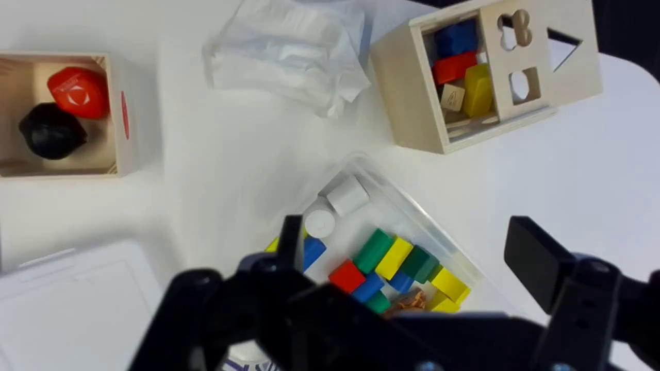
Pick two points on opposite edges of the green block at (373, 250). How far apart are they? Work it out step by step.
Physical span ~ 6.2 cm
Edge pixels: (359, 270), (386, 234)
Apparent span = sqrt((386 - 359)**2 + (270 - 234)**2) = 45 px
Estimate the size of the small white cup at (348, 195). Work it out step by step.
Physical span ~ 4.6 cm
Edge pixels: (333, 207), (362, 186)
Apparent span = sqrt((362 - 333)**2 + (207 - 186)**2) = 36 px
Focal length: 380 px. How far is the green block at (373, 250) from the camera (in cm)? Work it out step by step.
Depth = focal length * physical span / apparent span = 380 * 6.2 / 45 = 52.4 cm
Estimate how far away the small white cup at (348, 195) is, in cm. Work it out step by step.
Depth = focal length * physical span / apparent span = 380 * 4.6 / 36 = 48.6 cm
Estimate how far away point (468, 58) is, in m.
0.48
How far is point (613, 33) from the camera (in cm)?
139.2
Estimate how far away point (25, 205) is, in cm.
45.7
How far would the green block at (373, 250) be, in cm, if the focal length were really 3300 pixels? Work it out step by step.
Depth = focal length * physical span / apparent span = 3300 * 6.2 / 45 = 454.7 cm
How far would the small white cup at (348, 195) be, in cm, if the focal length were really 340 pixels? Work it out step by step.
Depth = focal length * physical span / apparent span = 340 * 4.6 / 36 = 43.4 cm
